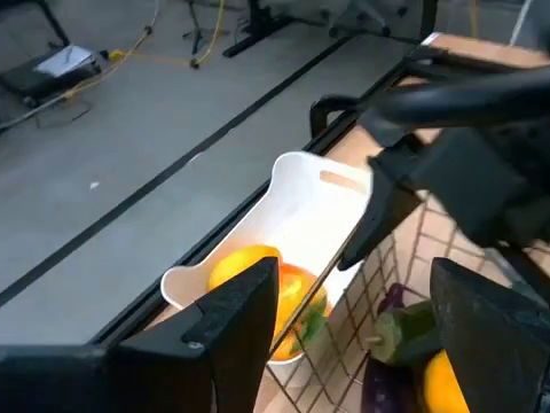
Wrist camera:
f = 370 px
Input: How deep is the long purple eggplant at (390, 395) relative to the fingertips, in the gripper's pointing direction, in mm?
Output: Estimated 99 mm.
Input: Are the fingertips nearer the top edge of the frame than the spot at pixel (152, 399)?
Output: Yes.
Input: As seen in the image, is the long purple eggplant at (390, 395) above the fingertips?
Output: No.
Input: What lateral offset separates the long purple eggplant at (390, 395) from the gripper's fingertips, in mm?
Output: 36 mm to the right.
